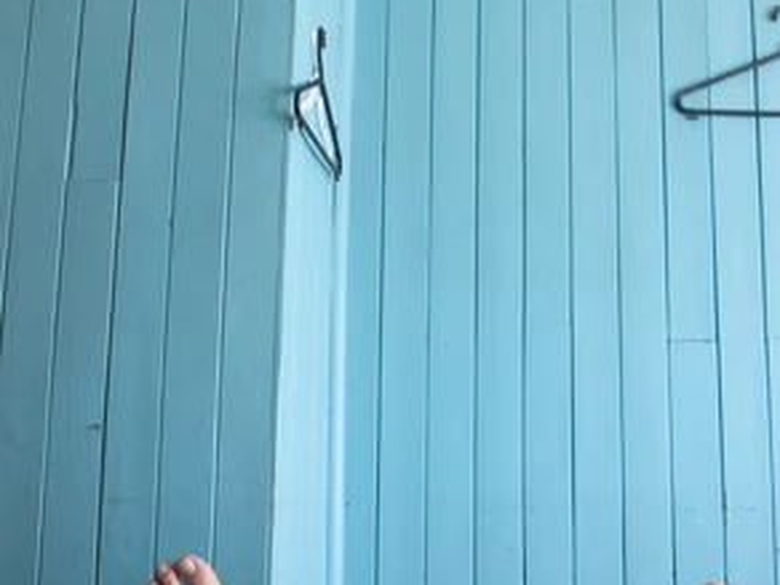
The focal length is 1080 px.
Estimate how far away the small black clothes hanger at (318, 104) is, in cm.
167.0
